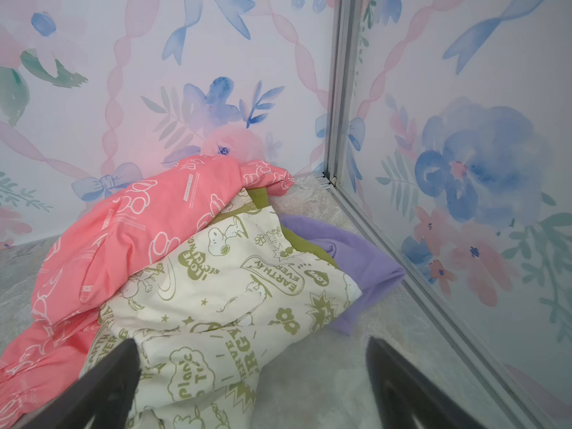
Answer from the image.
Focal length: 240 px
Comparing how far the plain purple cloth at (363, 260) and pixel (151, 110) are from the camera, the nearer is the plain purple cloth at (363, 260).
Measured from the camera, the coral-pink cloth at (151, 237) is 26 cm away.
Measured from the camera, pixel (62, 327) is 26 cm away.
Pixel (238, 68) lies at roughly 44 cm from the camera.
